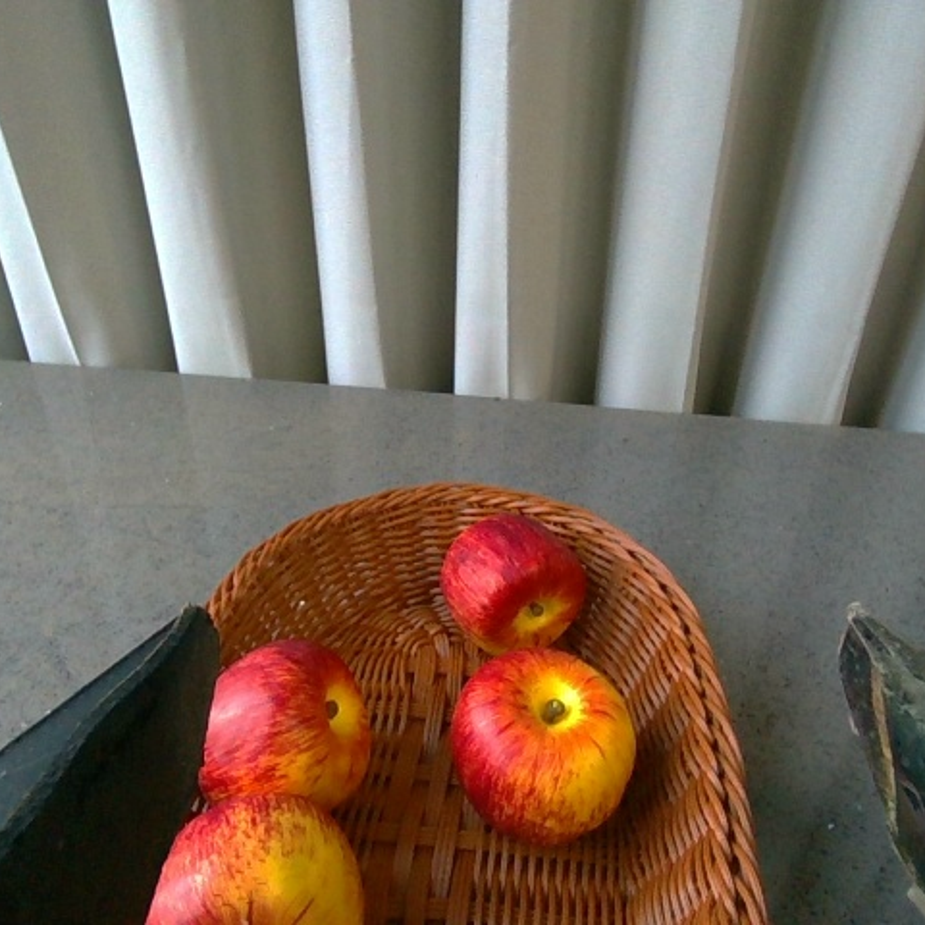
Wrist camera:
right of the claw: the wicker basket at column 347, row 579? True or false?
false

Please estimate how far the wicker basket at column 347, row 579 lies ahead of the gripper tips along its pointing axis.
Around 27 centimetres forward.

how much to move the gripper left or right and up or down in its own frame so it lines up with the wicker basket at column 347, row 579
The gripper should go 7 centimetres left and 20 centimetres down.

